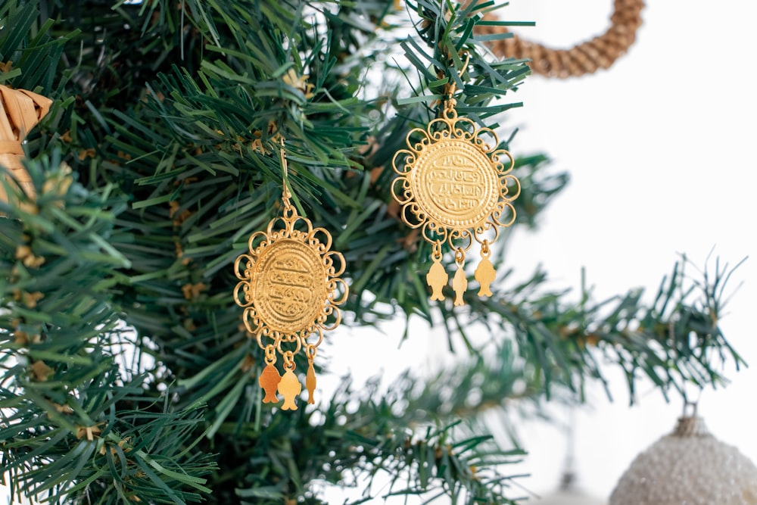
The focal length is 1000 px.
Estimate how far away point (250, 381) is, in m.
0.252
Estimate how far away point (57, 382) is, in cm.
19.7
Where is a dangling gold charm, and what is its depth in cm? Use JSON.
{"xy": [288, 294], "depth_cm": 23.4}
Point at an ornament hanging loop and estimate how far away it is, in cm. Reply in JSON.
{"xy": [285, 182], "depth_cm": 21.7}
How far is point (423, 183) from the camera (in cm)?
23.6
